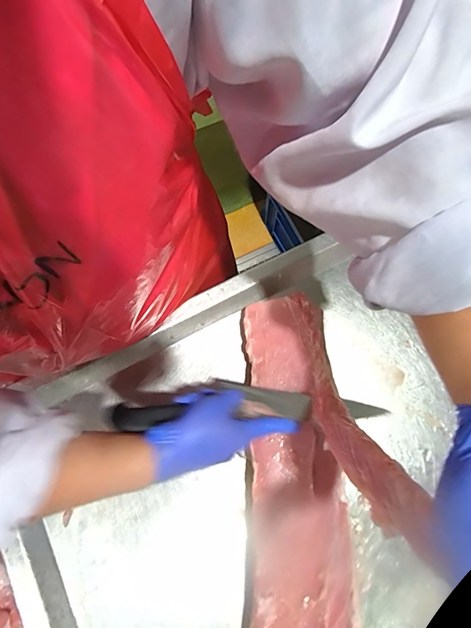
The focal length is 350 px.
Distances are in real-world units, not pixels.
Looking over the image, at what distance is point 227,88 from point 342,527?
1.616 ft

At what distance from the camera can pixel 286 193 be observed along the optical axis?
0.951 feet

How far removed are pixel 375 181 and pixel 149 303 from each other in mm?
254

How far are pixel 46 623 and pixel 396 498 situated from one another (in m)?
0.45

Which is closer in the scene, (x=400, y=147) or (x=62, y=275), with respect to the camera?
(x=400, y=147)

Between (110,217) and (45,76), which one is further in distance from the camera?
(110,217)

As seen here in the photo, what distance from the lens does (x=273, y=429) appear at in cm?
40.4

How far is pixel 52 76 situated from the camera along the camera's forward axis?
0.17 meters

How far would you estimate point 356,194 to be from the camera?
249 millimetres

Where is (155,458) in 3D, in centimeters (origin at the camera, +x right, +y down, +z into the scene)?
(-7.5, 13.5, 32.7)

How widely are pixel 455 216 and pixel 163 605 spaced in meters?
0.55

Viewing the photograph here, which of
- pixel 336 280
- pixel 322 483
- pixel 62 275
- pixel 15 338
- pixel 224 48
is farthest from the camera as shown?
pixel 336 280

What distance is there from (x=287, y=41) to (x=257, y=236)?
1346mm

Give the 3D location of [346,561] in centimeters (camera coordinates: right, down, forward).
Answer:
(13.3, 29.6, 41.9)

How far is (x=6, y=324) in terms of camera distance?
26.7cm

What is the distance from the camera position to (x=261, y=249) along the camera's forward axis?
1.50 metres

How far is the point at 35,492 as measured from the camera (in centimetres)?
27.5

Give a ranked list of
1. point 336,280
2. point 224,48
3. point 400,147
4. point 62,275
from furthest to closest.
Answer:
1. point 336,280
2. point 62,275
3. point 400,147
4. point 224,48

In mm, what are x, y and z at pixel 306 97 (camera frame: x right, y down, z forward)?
(43, -131, 212)

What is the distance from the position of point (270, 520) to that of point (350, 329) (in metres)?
0.30

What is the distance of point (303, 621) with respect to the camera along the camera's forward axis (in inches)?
15.71

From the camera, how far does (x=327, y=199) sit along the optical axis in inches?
10.37
